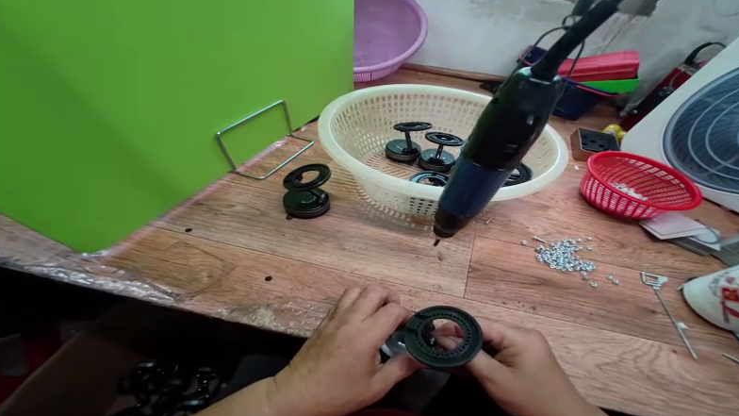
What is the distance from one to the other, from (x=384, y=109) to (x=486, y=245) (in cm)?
33.3

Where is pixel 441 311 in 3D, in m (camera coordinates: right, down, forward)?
(0.059, 0.113, 0.235)

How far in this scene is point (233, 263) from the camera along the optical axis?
35.4 centimetres

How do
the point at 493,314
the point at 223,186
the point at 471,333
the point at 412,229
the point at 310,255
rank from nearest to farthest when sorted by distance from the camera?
the point at 471,333 → the point at 493,314 → the point at 310,255 → the point at 412,229 → the point at 223,186

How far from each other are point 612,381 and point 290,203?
1.446ft

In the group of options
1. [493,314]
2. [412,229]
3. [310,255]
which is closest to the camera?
[493,314]

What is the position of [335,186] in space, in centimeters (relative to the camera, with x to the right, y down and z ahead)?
(-5.0, -4.3, 46.1)

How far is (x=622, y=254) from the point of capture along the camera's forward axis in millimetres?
381

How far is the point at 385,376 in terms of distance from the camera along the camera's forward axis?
0.734ft

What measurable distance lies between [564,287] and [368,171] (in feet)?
0.991

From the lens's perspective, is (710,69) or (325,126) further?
(710,69)

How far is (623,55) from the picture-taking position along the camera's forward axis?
598mm

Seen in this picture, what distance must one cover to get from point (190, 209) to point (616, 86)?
842mm

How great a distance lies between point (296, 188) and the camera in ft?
1.196

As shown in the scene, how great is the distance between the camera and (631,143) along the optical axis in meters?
0.527

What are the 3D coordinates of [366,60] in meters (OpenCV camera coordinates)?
(-0.003, -0.487, 0.759)

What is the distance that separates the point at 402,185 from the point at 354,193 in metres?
0.157

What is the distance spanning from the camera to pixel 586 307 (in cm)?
31.9

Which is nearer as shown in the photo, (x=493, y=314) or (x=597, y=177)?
(x=493, y=314)

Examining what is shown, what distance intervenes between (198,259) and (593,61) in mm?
902

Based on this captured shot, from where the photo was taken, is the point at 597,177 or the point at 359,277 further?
the point at 597,177

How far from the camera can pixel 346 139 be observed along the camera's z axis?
0.447m

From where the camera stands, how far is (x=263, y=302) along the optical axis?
318mm
